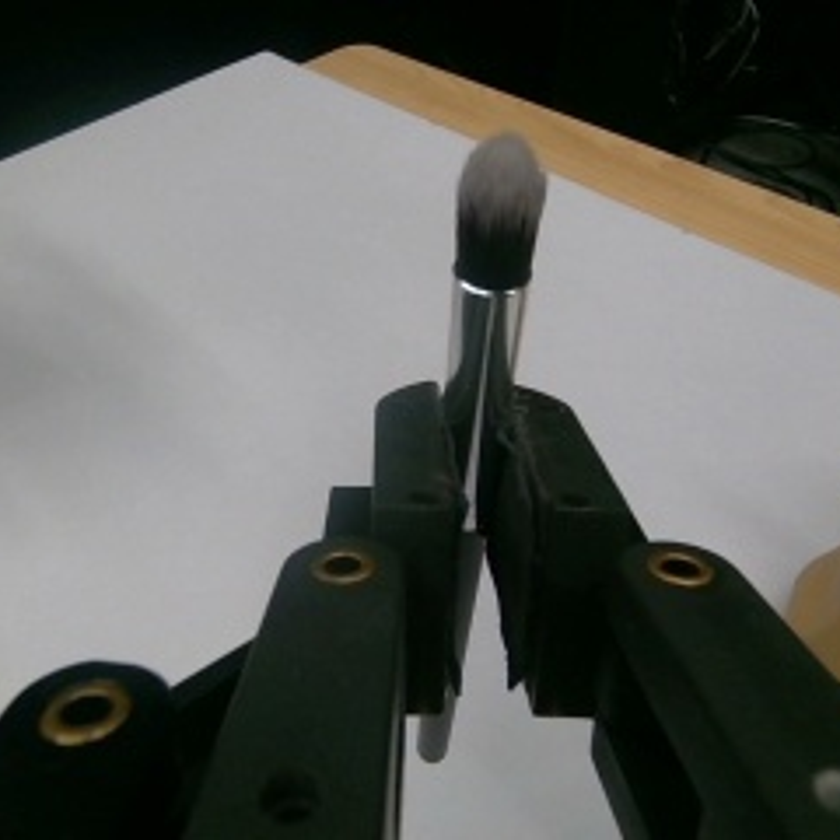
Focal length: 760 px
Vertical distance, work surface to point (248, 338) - 0.000 m
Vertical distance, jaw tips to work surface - 0.158 m
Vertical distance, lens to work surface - 0.246 m
